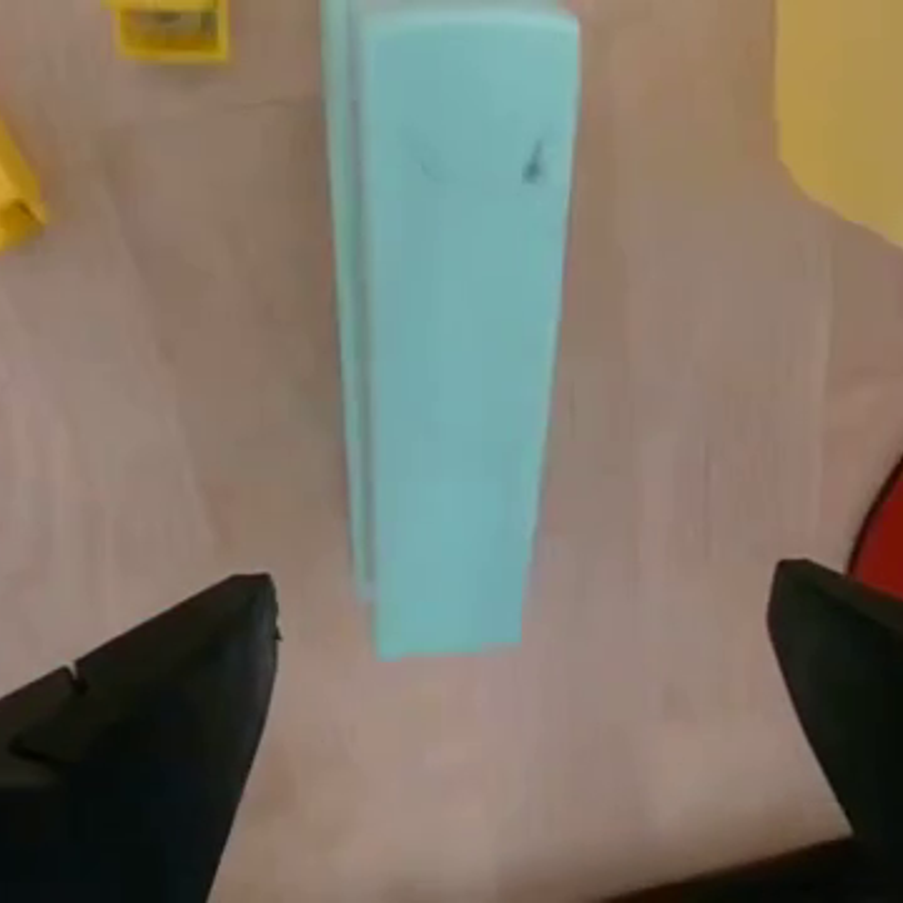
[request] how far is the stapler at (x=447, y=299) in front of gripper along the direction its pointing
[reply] 1.9 centimetres.
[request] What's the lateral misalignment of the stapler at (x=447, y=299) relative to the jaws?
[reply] 1.0 centimetres left.
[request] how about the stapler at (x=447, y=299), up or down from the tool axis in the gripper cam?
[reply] Up.
